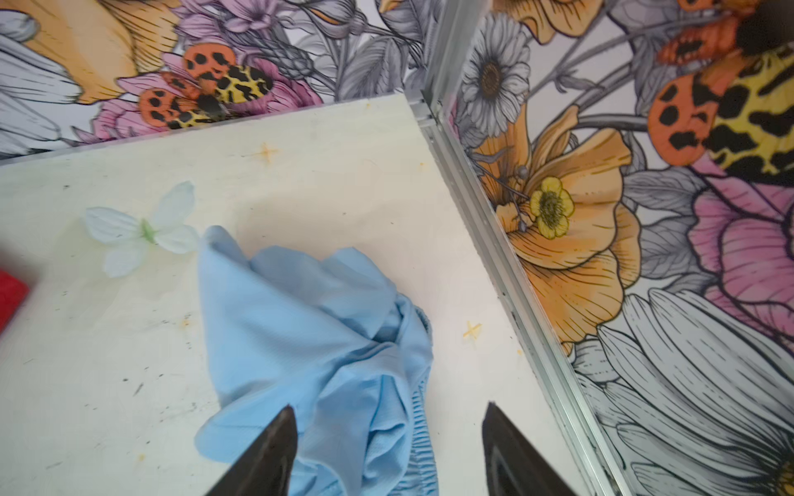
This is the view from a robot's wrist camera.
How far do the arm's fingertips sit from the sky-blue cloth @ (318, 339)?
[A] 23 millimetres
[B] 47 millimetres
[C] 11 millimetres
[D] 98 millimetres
[D] 98 millimetres
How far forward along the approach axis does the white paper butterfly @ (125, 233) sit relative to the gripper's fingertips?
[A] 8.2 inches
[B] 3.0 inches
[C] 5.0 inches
[A] 8.2 inches
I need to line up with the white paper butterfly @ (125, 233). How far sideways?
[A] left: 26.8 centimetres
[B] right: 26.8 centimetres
[A] left: 26.8 centimetres
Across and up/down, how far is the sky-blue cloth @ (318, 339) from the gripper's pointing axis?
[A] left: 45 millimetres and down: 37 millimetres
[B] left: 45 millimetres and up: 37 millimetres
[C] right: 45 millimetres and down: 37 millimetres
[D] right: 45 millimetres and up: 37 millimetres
[A] left: 45 millimetres and down: 37 millimetres
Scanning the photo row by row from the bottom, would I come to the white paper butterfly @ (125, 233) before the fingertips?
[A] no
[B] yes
[A] no
